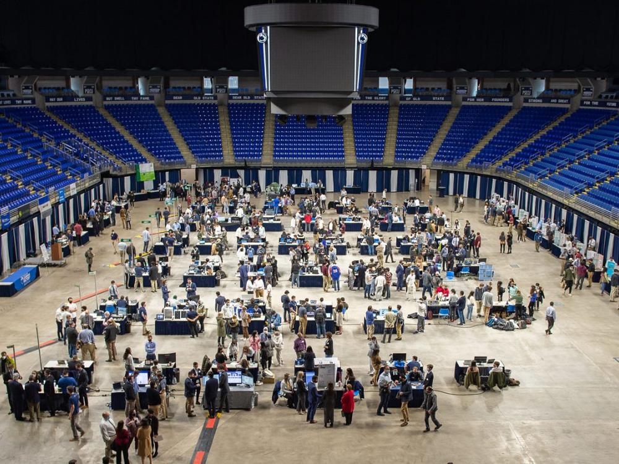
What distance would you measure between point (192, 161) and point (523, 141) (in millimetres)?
22746

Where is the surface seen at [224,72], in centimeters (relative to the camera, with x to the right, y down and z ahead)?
(-484, -910, 4294)

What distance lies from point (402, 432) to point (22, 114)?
37.1m

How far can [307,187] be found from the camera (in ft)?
169

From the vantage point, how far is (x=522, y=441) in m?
18.2

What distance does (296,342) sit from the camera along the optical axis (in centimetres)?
2228

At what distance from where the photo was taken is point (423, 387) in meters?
20.0

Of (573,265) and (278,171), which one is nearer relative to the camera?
(573,265)

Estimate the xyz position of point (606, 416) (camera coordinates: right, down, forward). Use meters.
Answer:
(7.67, 4.77, 19.47)

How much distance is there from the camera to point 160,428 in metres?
18.7

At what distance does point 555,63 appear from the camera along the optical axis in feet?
143

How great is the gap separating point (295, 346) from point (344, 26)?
9.42m

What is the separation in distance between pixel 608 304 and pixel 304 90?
1482 cm

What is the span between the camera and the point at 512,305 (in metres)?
26.7

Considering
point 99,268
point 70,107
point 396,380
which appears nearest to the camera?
point 396,380

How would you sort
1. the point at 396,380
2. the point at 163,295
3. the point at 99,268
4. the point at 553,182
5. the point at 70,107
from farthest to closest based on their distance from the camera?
1. the point at 70,107
2. the point at 553,182
3. the point at 99,268
4. the point at 163,295
5. the point at 396,380

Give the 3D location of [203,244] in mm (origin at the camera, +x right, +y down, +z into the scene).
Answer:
(-4894, 560, 35000)

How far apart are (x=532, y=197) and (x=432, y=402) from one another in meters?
27.2

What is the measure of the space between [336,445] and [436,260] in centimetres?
1438

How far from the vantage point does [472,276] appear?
105 ft

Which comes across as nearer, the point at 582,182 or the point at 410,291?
the point at 410,291

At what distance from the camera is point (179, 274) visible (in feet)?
105

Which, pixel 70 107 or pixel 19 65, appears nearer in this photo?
pixel 19 65
